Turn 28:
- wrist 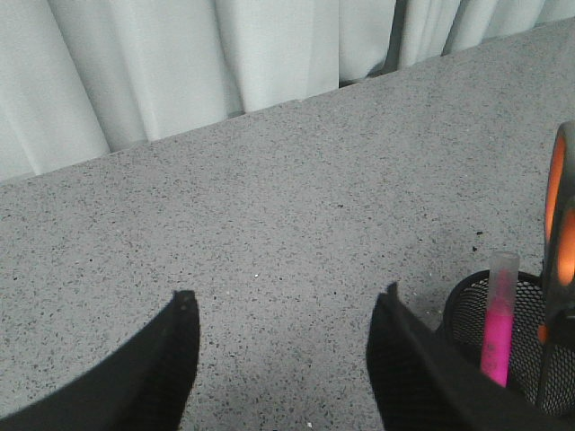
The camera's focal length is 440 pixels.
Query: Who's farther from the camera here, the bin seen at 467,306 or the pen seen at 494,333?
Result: the bin
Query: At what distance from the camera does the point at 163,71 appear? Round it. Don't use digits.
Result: forty-one centimetres
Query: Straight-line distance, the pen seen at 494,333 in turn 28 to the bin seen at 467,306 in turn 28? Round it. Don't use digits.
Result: four centimetres
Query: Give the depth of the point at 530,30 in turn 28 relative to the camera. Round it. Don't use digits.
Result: sixty-seven centimetres
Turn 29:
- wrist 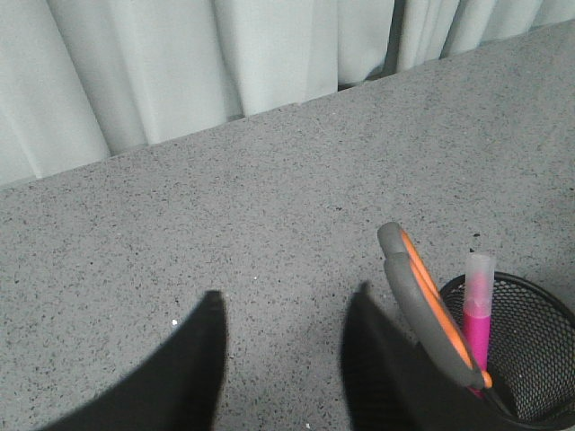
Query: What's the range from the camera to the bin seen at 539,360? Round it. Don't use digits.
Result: twenty-seven centimetres
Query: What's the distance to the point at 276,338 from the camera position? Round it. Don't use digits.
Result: thirty-three centimetres
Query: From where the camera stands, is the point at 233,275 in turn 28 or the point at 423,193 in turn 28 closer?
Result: the point at 233,275 in turn 28
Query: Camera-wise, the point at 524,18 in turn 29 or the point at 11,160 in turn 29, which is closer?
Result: the point at 11,160 in turn 29
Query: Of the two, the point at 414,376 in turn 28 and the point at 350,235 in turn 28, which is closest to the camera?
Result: the point at 414,376 in turn 28
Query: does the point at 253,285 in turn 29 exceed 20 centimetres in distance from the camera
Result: yep
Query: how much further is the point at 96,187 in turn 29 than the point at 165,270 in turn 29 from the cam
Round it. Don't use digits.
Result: six centimetres
